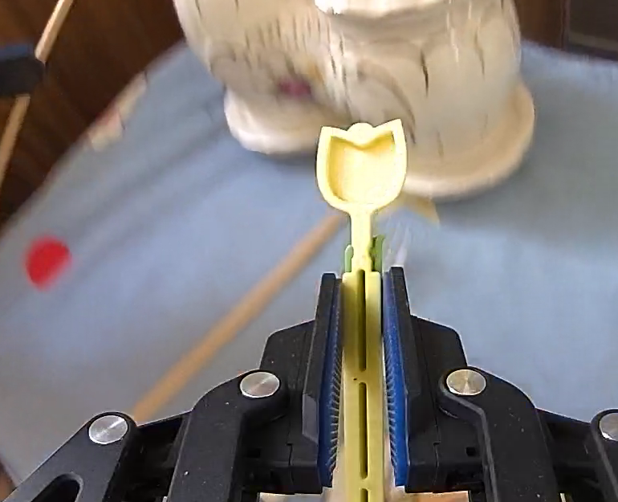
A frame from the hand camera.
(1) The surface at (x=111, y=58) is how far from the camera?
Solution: 54.0 centimetres
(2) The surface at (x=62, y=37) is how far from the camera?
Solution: 47.5 centimetres
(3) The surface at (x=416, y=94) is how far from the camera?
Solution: 17.8 centimetres
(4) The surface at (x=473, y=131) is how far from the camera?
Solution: 20.1 centimetres
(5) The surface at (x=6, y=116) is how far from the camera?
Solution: 45.7 centimetres
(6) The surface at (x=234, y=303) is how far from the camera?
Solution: 25.0 centimetres
